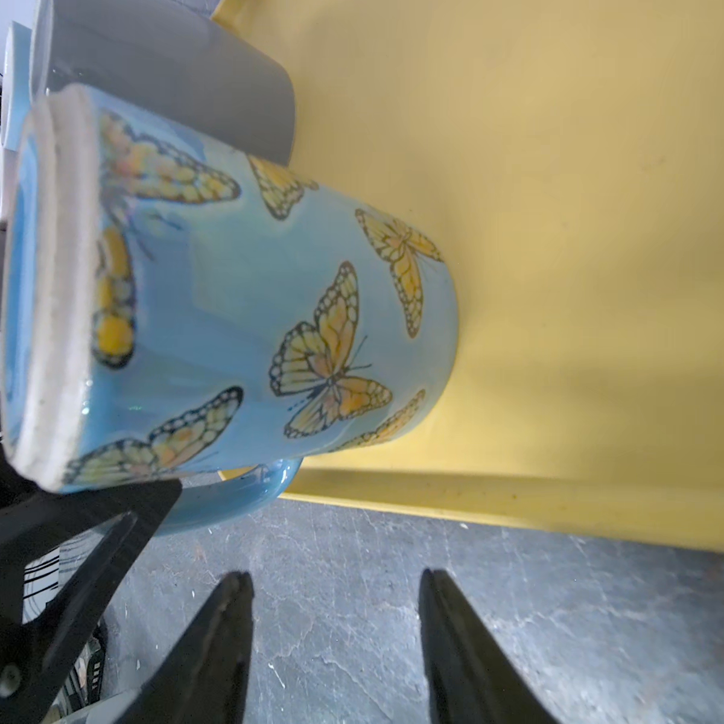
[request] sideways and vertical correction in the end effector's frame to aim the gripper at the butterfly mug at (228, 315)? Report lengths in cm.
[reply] 1.9 centimeters to the left / 6.0 centimeters up
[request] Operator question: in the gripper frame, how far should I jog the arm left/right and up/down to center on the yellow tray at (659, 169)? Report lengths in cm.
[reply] 8.0 centimeters to the right / 8.2 centimeters up
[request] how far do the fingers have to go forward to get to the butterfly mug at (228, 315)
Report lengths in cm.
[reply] ~1.2 centimeters
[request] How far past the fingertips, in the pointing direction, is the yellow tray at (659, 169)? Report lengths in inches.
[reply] ~1.7 inches
